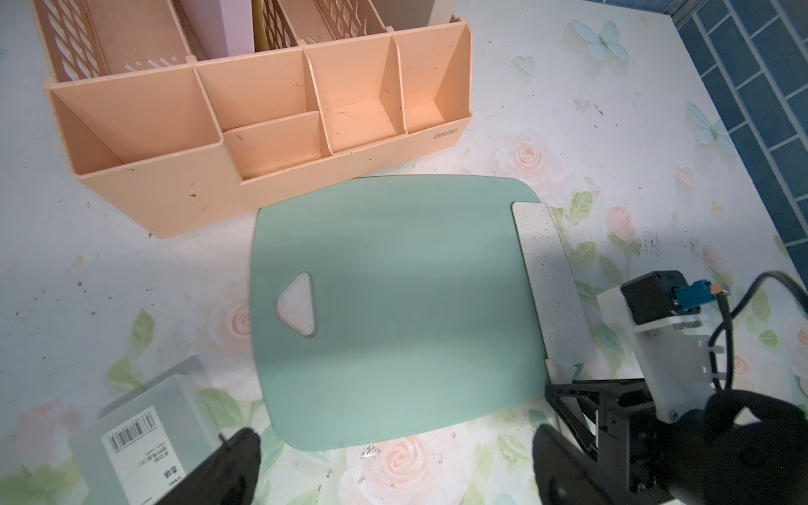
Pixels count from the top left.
What lateral offset separates the sleeve at pixel (x=144, y=440) from the gripper's fingertips?
(A) right 17.7 cm
(B) left 17.7 cm
=> B
What distance along the pointing axis separates the jaws from the board at pixel (x=394, y=306)?
(A) 17.1 cm
(B) 34.9 cm
=> A
From the fingertips, how far forward (along the gripper axis) is the sleeve at pixel (x=144, y=440)?
(A) 6.0 cm
(B) 3.2 cm
=> A
How far must I translate sideways so my jaws align with the board at pixel (x=394, y=306)?
=> left 0.4 cm
wrist view, fingers at the sleeve at pixel (x=144, y=440), up or down?
(A) up
(B) down
=> B
